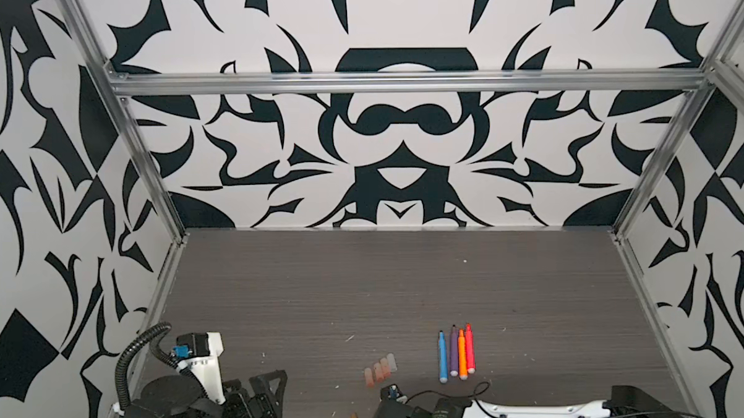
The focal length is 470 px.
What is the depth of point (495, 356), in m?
1.001
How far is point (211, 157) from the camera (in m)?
1.106
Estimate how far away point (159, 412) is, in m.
0.448
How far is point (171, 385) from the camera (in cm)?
48.5
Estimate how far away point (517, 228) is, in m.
1.260
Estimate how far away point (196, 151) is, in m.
1.101
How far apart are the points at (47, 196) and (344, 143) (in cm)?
58.6
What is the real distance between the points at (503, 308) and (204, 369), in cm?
70.6
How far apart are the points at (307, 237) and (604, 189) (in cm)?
77.4
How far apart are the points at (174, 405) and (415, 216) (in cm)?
89.2
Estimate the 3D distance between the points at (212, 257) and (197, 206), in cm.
13.7
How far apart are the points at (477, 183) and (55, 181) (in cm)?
88.6
